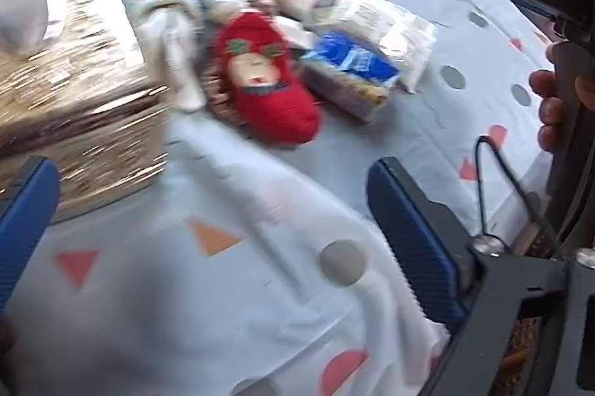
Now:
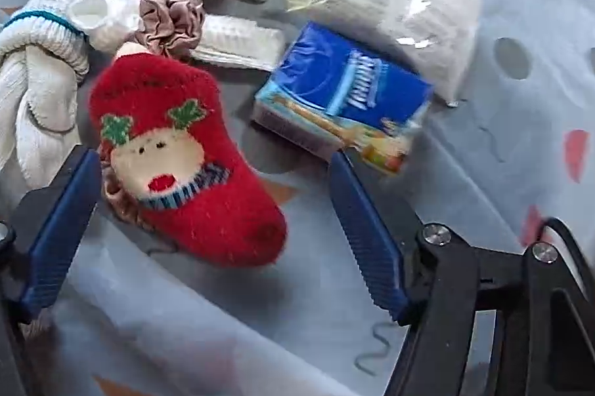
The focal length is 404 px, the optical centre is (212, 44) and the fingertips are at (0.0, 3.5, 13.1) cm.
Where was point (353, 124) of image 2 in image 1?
[355, 77]
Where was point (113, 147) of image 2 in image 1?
[232, 56]
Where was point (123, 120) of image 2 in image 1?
[242, 43]
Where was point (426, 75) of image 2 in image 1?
[396, 67]
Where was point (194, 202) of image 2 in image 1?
[272, 95]
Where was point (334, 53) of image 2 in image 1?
[346, 43]
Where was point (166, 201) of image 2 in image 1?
[258, 90]
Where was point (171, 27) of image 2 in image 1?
[262, 11]
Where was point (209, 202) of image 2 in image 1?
[281, 98]
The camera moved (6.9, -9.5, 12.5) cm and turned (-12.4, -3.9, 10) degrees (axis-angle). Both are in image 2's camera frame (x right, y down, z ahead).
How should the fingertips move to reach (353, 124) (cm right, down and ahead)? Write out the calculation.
Same point in image 1: (355, 77)
Lens distortion: small
With the camera's turn undone = (355, 77) rotated by (12.4, 3.9, -10) degrees = (385, -40)
Shift in y = -40 - 124 = -164 px
Pixels from centre = -40 - 44 = -84 px
Depth = (focal length * move down - pixels from centre * move ahead) / shift = (404 * (-9.5) - (-84) * 12.5) / (-164) = (-3838 - (-1050)) / (-164) = -2788 / (-164) = 17.0 cm
Right of the camera ~ 6.3 cm
Down from the camera ~ 3.6 cm
From the fingertips = (right, down, depth) - fingertips = (6.3, 3.6, 17.0) - (0.0, 3.5, 13.1) = (6.3, 0.1, 3.9) cm
If I closed now, would that point be between the fingertips? no
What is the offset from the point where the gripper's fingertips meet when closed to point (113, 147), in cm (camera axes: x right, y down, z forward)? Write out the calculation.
Same point in image 1: (232, 56)
Lens distortion: small
With the camera's turn undone = (232, 56) rotated by (12.4, 3.9, -10) degrees = (254, -38)
Shift in y = -38 - 147 = -185 px
Pixels from centre = -38 - 44 = -82 px
Depth = (focal length * move down - pixels from centre * move ahead) / shift = (404 * (-9.5) - (-82) * 12.5) / (-185) = (-3838 - (-1025)) / (-185) = -2813 / (-185) = 15.2 cm
Right of the camera ~ -3.9 cm
Down from the camera ~ 4.1 cm
From the fingertips = (right, down, depth) - fingertips = (-3.9, 4.1, 15.2) - (0.0, 3.5, 13.1) = (-3.9, 0.6, 2.1) cm
If I closed now, would that point be between the fingertips? no
